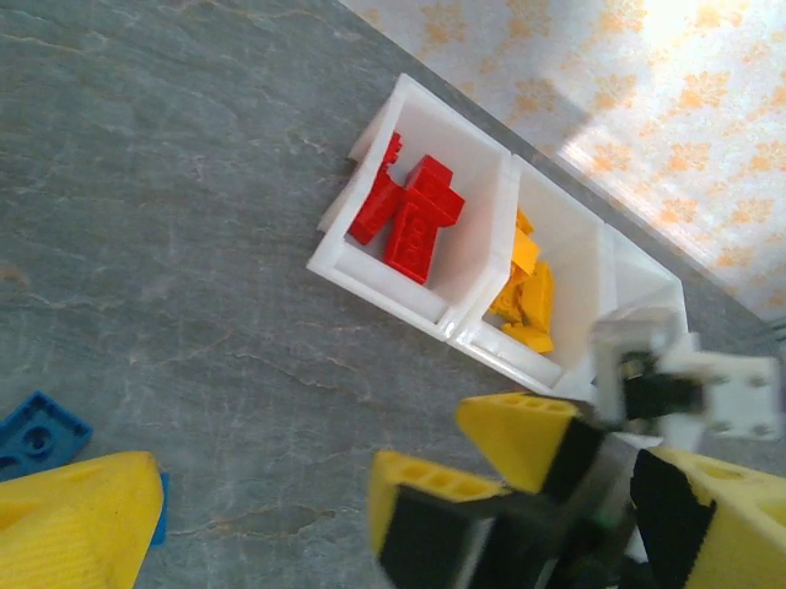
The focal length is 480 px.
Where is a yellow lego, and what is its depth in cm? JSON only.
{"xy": [533, 338], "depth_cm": 41.5}
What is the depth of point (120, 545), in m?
0.082
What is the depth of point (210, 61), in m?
0.394
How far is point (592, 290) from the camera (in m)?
0.423
